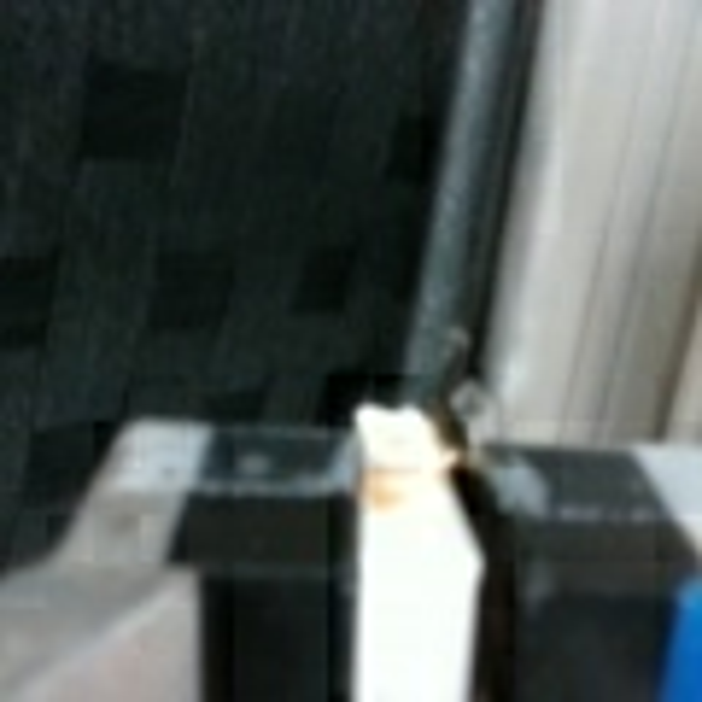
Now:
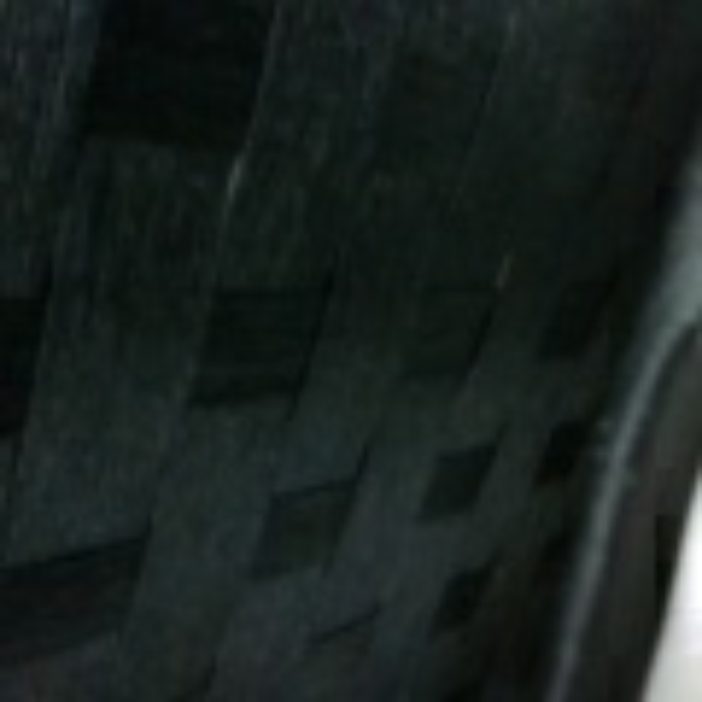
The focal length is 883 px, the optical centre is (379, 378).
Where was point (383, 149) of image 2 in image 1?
[89, 140]
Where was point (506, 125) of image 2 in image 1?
[212, 117]
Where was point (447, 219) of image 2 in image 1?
[169, 195]
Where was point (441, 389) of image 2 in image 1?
[195, 339]
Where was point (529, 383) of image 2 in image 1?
[289, 333]
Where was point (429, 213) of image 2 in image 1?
[149, 191]
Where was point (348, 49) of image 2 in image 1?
[36, 61]
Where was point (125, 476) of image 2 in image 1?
out of view
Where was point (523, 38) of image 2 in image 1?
[214, 46]
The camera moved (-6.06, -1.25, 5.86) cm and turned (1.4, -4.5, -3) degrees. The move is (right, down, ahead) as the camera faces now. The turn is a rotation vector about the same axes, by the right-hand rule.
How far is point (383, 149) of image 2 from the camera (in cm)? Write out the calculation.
Same point in image 1: (89, 140)
Lens distortion: small
With the camera's turn undone = (89, 140) rotated by (-1.4, 4.5, 3) degrees = (177, 155)
Parallax in x = 177 - 383 = -206 px
Pixels from centre = 177 - 379 = -202 px
Depth = (focal length * move right - pixels from centre * move ahead) / parallax = (883 * (-6.06) - (-202) * 5.86) / (-206) = (-5350.98 - (-1183.72)) / (-206) = -4167.26 / (-206) = 20.2 cm
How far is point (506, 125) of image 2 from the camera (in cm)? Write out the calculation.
Same point in image 1: (212, 117)
Lens distortion: small
With the camera's turn undone = (212, 117) rotated by (-1.4, 4.5, 3) degrees = (297, 137)
Parallax in x = 297 - 506 = -209 px
Pixels from centre = 297 - 379 = -82 px
Depth = (focal length * move right - pixels from centre * move ahead) / parallax = (883 * (-6.06) - (-82) * 5.86) / (-209) = (-5350.98 - (-480.52)) / (-209) = -4870.46 / (-209) = 23.3 cm
